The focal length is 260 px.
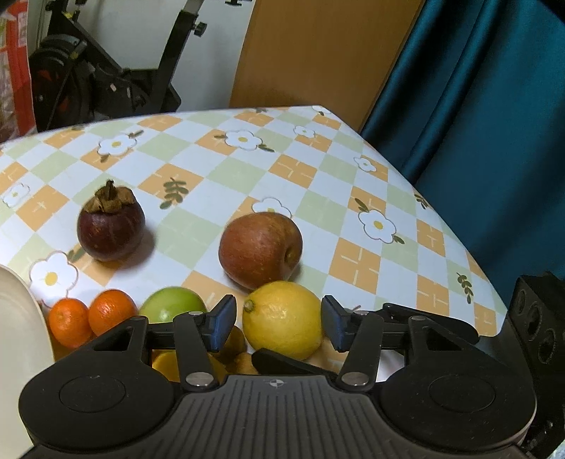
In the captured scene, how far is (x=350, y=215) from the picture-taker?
0.316 meters

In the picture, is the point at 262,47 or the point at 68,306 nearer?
the point at 68,306

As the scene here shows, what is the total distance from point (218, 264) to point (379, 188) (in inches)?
10.82

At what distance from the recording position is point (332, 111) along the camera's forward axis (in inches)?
21.38

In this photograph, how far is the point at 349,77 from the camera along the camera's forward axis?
1.558 feet

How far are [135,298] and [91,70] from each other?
3.461 ft

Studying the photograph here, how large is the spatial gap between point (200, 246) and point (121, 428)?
0.200 meters

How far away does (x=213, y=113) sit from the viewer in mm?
398

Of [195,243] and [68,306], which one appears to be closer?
[68,306]

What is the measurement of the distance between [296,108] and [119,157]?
363mm

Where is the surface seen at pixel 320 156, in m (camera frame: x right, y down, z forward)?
(0.067, -0.125, 0.386)

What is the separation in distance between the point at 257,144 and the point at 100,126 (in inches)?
9.73

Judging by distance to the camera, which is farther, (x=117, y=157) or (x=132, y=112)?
(x=132, y=112)

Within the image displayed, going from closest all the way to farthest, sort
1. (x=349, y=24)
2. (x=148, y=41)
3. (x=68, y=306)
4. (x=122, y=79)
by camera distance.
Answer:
(x=68, y=306)
(x=349, y=24)
(x=122, y=79)
(x=148, y=41)

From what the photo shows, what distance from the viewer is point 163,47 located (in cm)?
83.4

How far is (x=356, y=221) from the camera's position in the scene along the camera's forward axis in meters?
0.313

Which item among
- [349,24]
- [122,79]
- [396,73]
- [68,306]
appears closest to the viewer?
[68,306]

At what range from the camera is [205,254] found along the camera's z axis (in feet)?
0.747

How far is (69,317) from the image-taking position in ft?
0.434

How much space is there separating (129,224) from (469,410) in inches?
8.50

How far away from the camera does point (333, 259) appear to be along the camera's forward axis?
26.4 cm

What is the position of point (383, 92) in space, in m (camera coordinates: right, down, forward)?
(0.238, -0.326, 0.489)

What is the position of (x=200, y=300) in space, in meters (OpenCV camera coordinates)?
(-0.050, 0.041, 0.165)
